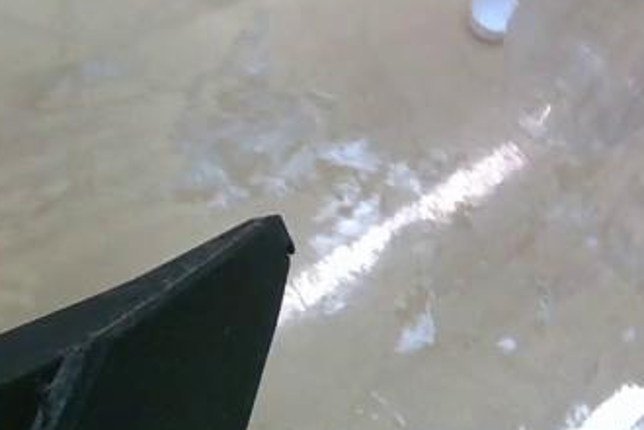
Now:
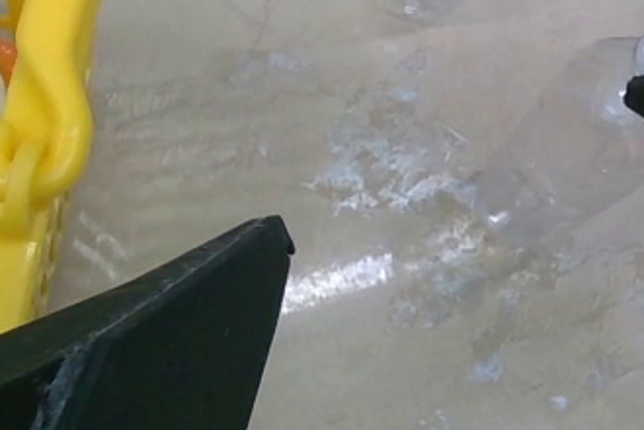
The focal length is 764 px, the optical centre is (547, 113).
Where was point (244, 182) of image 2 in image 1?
[88, 213]
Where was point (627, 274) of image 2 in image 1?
[550, 190]
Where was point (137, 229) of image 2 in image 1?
out of view
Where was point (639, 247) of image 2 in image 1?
[557, 158]
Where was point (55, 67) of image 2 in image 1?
out of view
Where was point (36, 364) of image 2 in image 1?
on the gripper
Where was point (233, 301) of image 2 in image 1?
on the gripper
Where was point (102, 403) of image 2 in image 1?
on the gripper
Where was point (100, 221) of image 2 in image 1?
out of view
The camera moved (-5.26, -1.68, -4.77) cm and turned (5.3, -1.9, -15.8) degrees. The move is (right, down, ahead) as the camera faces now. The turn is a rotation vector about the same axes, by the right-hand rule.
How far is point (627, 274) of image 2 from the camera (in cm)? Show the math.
Same point in image 1: (550, 190)
Lens distortion: small
Without the rotation = (550, 190) rotated by (-5.3, 1.9, 15.8) degrees = (544, 263)
Parallax in x = 544 - 627 = -83 px
Pixels from centre = 544 - 547 = -3 px
Depth = (focal length * move right - pixels from centre * move ahead) / parallax = (764 * (-5.26) - (-3) * (-4.77)) / (-83) = (-4018.64 - 14.31) / (-83) = -4032.95 / (-83) = 48.6 cm
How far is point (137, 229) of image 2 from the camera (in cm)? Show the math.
Same point in image 1: out of view, so can't triangulate
Depth by eye: about 38.2 cm
